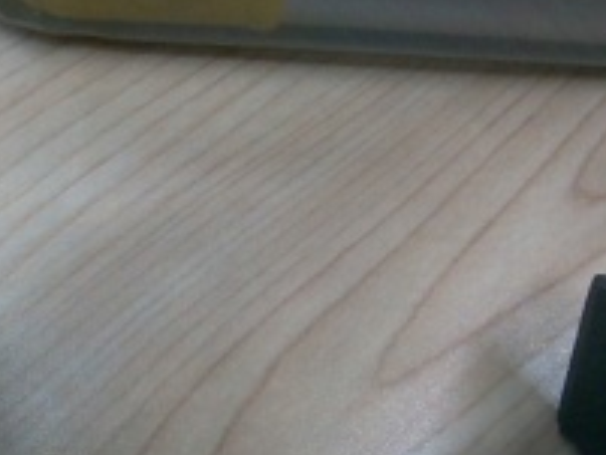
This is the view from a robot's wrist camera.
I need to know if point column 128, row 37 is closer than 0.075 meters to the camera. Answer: No
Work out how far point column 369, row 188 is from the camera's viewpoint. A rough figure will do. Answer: Looks like 12 centimeters.
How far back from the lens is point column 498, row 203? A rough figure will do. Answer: About 12 centimeters.
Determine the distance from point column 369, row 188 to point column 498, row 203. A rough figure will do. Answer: It comes to 2 centimeters.
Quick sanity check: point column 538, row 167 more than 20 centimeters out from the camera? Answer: No
